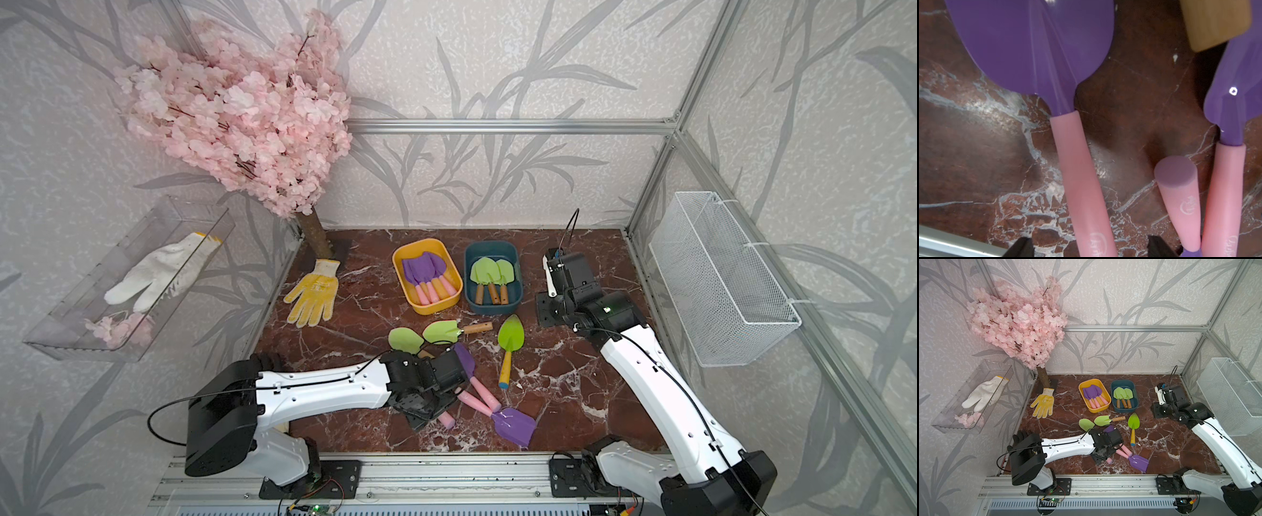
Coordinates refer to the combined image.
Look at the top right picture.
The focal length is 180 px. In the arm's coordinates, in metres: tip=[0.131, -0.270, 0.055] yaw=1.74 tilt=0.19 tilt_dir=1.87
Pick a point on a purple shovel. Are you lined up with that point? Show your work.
Purple shovel: at (1028, 40)
Where the gripper would land: (1085, 224)
Gap right in the image ≈ -0.021 m
Gap up in the image ≈ 0.091 m
Image right, in the arm's axes = (cos(yaw), sin(yaw)) = (cos(1.74), sin(1.74)) = (-0.168, 0.986)
Image up, in the arm's axes = (-sin(yaw), cos(yaw)) = (-0.986, -0.168)
Move = gap right × image right + gap up × image up = -0.021 × (-0.168, 0.986) + 0.091 × (-0.986, -0.168) = (-0.086, -0.036) m
Target = tip + move = (0.131, -0.270) + (-0.086, -0.036) = (0.045, -0.306) m
Length of the move = √((-0.086)² + (-0.036)²) = 0.093 m
Lined up (within 0.02 m)? 0.093 ≥ 0.02, so no
